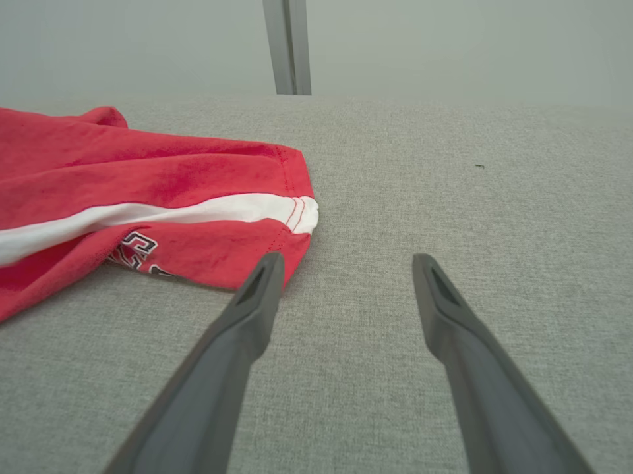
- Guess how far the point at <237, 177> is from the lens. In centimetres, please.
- Maybe 23.1cm.
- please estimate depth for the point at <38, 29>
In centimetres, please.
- Roughly 68.4cm from the viewpoint.
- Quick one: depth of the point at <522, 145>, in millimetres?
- Somewhere near 281mm.
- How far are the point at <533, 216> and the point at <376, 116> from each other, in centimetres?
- 18.9cm
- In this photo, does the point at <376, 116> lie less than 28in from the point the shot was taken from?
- yes
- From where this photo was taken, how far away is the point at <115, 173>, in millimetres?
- Depth: 199mm.
